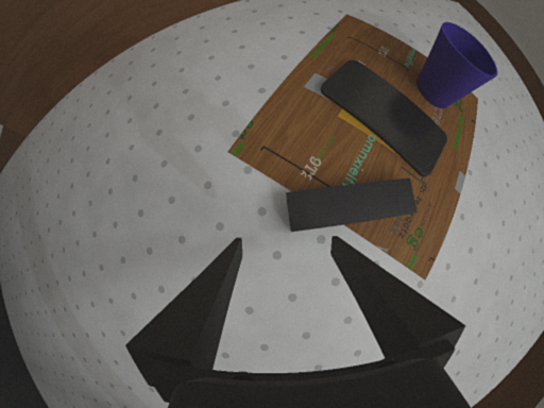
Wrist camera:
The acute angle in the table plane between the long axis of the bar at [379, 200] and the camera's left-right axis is 7°.
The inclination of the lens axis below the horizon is 81°.
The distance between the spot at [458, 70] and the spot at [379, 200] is 16.6 centimetres.
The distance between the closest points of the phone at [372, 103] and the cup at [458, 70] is 2.8 centimetres.
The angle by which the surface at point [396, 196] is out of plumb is 90°.
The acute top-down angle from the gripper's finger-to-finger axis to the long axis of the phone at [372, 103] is 42°.
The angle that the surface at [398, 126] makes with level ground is 0°.
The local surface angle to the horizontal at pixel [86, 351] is 0°.
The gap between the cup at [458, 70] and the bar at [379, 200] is 12.4 centimetres.
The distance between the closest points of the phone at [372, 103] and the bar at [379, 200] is 2.3 centimetres.
